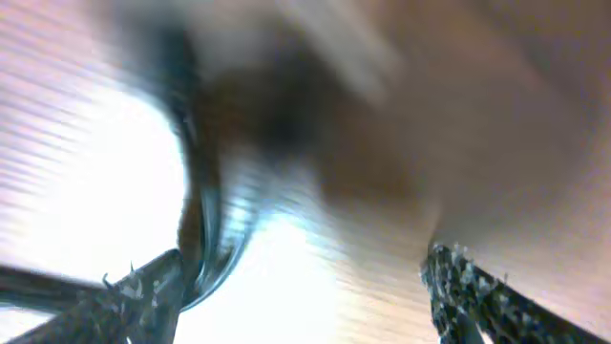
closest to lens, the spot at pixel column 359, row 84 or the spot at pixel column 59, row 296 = spot at pixel column 359, row 84
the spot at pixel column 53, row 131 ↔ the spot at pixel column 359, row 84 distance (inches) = 3
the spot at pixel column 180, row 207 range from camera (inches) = 4
